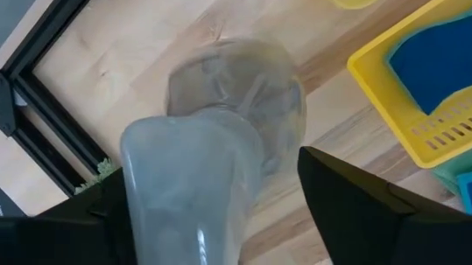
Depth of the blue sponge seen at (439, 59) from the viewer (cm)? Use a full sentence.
The depth at the blue sponge seen at (439, 59) is 24.2 centimetres.

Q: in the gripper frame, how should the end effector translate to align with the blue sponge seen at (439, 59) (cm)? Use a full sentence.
The planar move that aligns the end effector with the blue sponge seen at (439, 59) is 18.7 centimetres to the right and 1.4 centimetres up.

